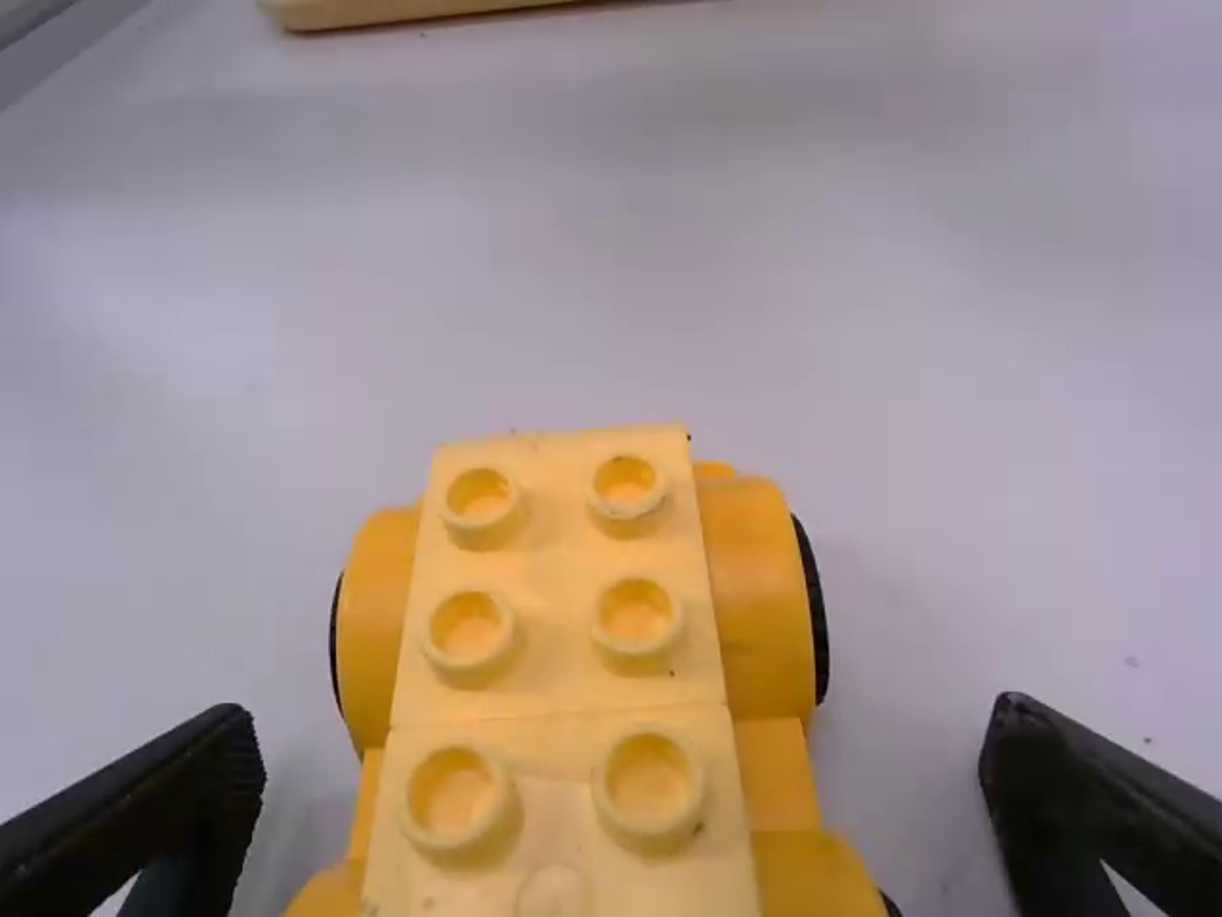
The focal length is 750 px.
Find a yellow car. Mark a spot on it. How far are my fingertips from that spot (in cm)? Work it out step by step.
Where the fingertips would meet: at (618, 742), depth: about 9.5 cm
Yellow car: at (556, 660), depth: about 7.0 cm
Ahead = object depth - fingertip depth = 7.0 - 9.5 = -2.5 cm
Right of the fingertips: about -0.6 cm
Down from the fingertips: about -1.7 cm
Total distance = sqrt(ahead^2 + right^2 + down^2) = sqrt((-2.5)^2 + (-0.6)^2 + (-1.7)^2) = 3.1 cm
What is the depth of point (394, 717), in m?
0.067
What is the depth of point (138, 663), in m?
0.120
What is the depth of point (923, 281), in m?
0.168
